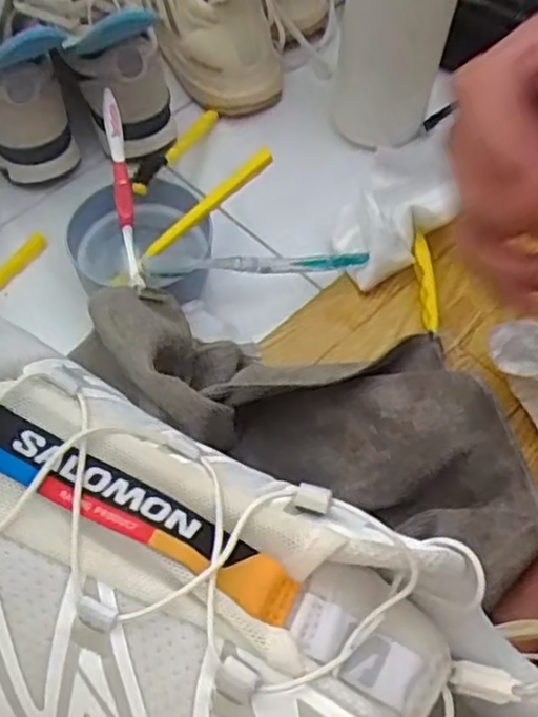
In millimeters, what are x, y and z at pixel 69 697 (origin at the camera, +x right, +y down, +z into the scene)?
(-47, 80, 162)

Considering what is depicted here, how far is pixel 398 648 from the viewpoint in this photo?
173 mm

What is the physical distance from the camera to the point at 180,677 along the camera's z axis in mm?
158

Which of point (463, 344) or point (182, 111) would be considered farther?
point (182, 111)

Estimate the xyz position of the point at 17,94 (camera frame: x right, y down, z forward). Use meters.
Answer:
(-0.200, -0.208, 0.582)

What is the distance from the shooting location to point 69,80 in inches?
24.47

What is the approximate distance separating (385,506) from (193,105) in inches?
16.86

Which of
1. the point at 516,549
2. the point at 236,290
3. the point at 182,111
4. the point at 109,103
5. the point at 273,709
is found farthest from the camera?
the point at 182,111

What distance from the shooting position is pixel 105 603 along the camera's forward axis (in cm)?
16.1

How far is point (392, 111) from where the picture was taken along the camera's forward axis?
26.09 inches

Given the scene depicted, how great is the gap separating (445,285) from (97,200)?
28.6cm

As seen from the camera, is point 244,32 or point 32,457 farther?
point 244,32

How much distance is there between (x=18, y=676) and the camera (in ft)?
0.531

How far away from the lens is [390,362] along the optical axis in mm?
535

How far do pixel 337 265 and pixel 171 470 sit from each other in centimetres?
43.2

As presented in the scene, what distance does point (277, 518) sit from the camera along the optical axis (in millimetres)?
177

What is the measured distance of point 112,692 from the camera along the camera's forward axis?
0.160 m

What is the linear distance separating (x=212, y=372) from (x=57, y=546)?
0.366m

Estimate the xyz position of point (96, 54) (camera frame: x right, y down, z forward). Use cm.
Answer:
(-13.9, -24.2, 59.6)

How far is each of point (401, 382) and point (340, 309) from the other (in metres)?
0.097

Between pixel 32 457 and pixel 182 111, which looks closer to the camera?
pixel 32 457

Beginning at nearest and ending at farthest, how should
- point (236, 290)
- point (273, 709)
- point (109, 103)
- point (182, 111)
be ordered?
point (273, 709) < point (109, 103) < point (236, 290) < point (182, 111)

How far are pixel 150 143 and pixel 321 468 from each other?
0.336 meters
